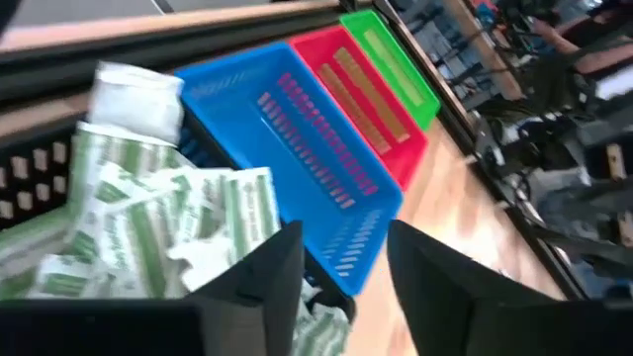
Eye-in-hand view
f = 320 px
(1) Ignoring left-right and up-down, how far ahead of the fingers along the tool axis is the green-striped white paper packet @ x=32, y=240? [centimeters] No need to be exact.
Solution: ~1 cm.
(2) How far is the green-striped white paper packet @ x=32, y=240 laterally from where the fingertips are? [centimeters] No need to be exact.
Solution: Left: 12 cm.
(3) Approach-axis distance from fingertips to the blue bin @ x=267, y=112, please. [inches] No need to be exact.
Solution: ~7 in.
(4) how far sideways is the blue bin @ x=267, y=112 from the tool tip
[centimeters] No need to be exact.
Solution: Left: 5 cm.
